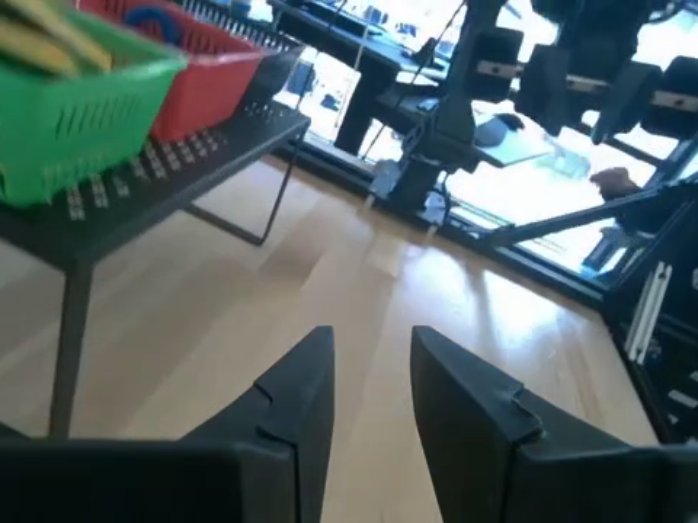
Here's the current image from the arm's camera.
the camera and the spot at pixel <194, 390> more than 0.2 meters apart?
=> Yes
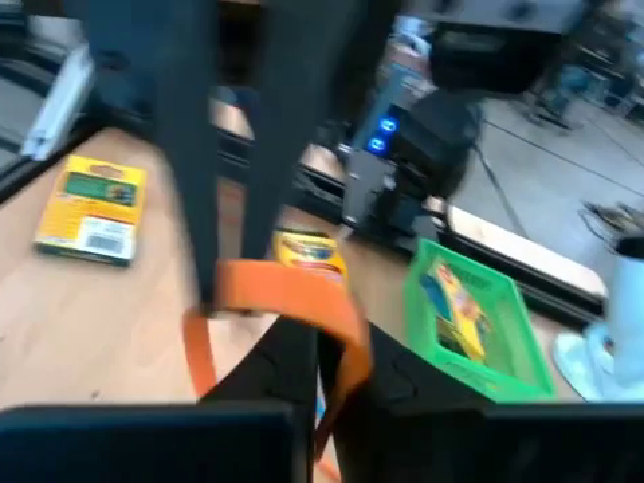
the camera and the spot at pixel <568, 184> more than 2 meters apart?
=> Yes
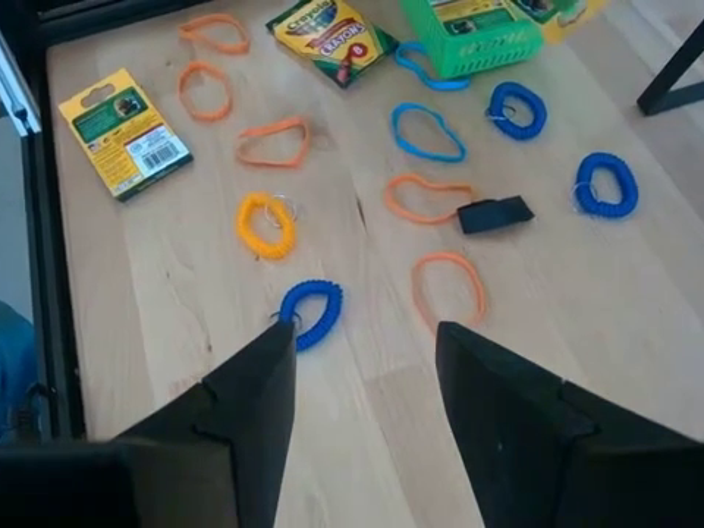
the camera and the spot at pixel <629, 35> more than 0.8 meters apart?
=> No
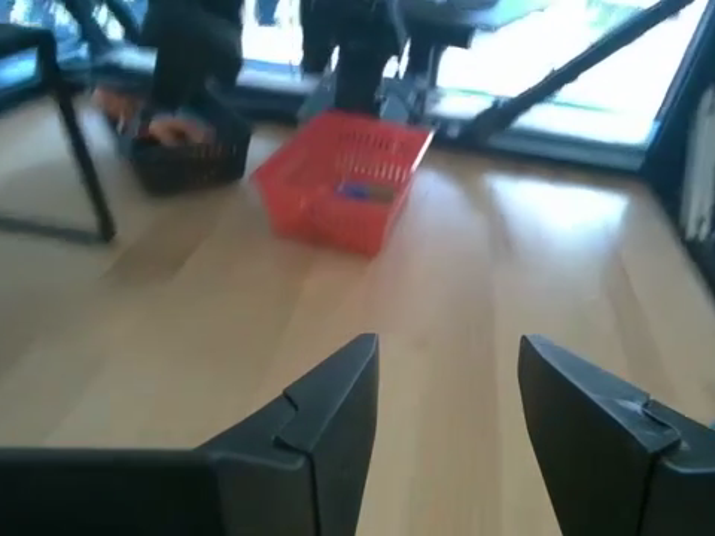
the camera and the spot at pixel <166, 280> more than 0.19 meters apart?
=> Yes
